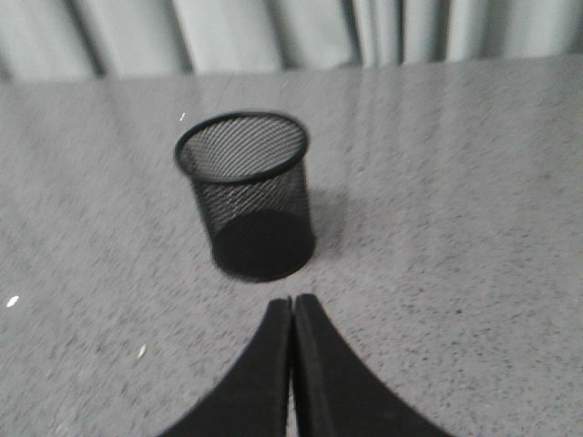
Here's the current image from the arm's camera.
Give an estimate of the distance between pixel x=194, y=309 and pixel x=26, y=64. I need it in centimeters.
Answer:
58.1
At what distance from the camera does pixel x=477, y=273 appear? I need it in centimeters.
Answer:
31.3
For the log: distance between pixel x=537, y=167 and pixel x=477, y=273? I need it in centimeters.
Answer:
15.0
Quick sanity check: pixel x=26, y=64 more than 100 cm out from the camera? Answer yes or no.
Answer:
No
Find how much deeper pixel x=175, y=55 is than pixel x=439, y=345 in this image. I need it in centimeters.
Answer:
38.3
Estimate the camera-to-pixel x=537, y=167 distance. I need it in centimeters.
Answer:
40.1
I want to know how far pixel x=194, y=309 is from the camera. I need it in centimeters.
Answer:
31.3
